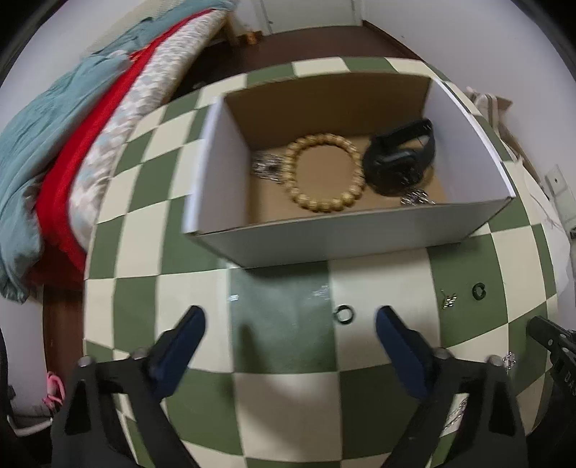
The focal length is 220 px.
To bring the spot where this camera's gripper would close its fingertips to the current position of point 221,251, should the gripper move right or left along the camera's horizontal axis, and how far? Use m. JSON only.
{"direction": "left", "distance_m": 0.039}

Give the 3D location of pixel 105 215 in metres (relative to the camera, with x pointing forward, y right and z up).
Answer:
(0.230, -0.260, 0.041)

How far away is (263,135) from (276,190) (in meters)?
0.056

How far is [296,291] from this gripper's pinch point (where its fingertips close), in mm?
23

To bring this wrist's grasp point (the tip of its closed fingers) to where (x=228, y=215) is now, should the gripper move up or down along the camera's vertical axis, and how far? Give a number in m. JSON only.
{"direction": "up", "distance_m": 0.054}

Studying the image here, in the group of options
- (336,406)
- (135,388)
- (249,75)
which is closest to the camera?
(135,388)

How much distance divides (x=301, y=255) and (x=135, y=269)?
0.573 feet

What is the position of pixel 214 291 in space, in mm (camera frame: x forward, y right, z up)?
(164, -59, -37)

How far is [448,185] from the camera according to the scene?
143 mm

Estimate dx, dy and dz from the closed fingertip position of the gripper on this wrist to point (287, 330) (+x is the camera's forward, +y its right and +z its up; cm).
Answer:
(1.5, -0.1, -2.5)

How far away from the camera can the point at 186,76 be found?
1262mm

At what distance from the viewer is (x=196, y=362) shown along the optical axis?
0.147 m

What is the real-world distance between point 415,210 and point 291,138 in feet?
0.468

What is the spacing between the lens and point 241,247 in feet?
0.393

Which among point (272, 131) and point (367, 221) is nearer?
point (367, 221)

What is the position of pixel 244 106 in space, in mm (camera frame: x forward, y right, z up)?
(152, -37, 112)

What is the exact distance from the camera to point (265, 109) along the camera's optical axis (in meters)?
0.158

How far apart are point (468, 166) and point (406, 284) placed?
0.098m

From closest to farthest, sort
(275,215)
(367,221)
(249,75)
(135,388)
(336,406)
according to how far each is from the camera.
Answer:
(135,388) < (367,221) < (336,406) < (275,215) < (249,75)

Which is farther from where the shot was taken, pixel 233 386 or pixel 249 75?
pixel 249 75

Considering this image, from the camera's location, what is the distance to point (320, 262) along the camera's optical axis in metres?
0.157

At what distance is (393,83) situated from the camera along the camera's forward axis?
0.420 feet

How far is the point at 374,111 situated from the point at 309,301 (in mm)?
166

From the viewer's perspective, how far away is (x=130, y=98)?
0.357 meters

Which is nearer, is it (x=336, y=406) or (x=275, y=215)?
(x=336, y=406)

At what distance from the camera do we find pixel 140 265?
0.187 metres

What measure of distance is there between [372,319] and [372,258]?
4.3cm
